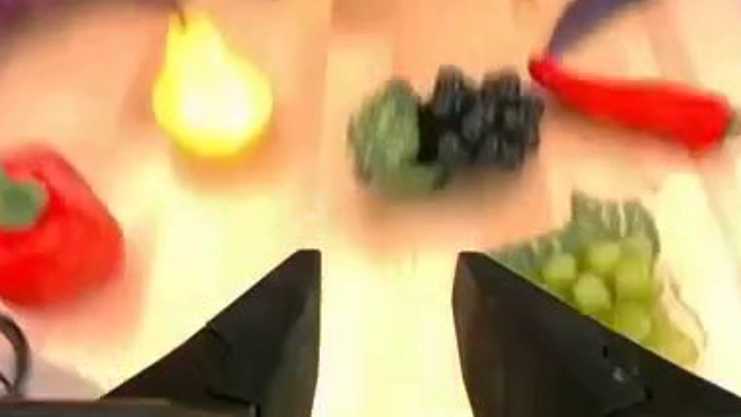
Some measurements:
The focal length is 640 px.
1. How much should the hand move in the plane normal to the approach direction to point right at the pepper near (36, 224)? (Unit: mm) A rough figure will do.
left: 157, down: 74
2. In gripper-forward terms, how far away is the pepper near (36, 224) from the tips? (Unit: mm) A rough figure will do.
187
